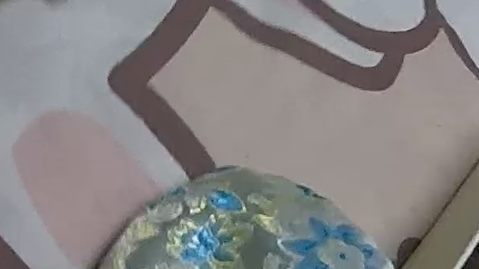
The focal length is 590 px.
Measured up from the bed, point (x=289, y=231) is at 55 mm.
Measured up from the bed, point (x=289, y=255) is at 57 mm.
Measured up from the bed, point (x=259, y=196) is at 49 mm.
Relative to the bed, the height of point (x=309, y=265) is 59 mm.
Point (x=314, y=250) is 58 mm above the bed.
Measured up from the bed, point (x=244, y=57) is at 0 mm.
